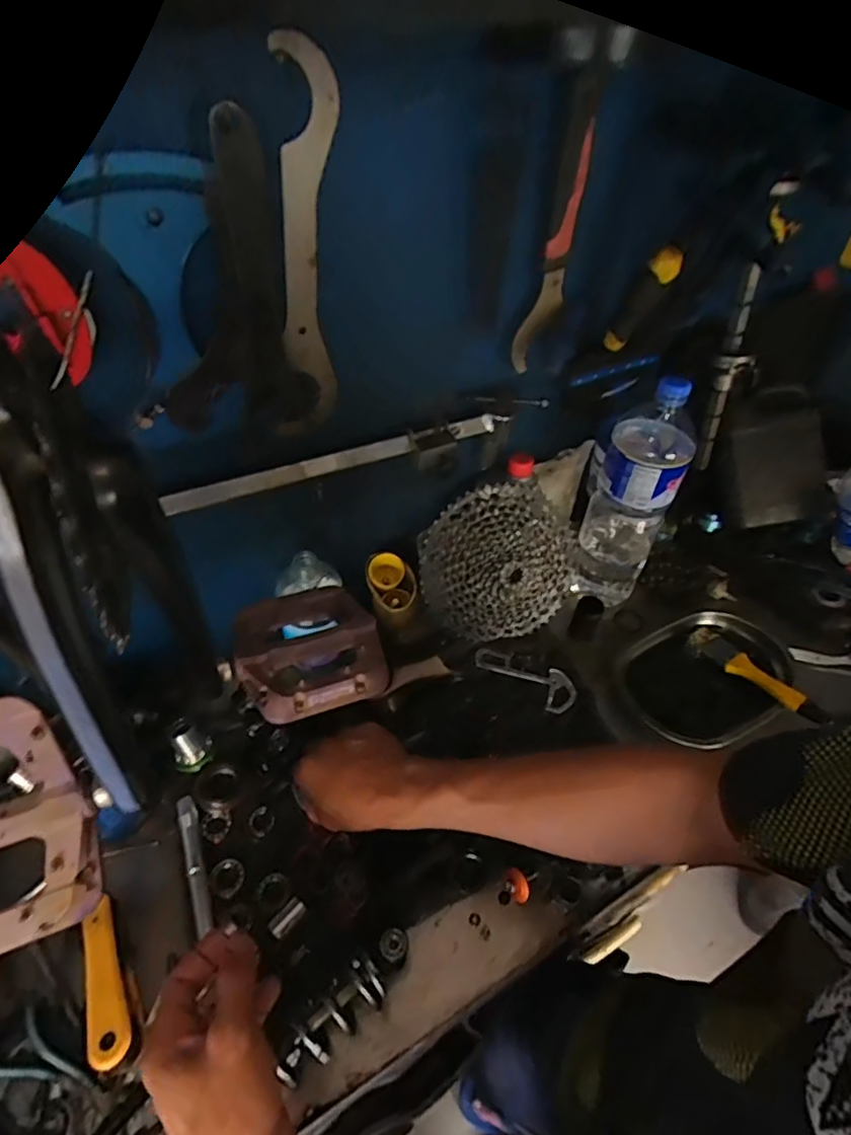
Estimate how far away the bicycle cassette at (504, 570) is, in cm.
70.5
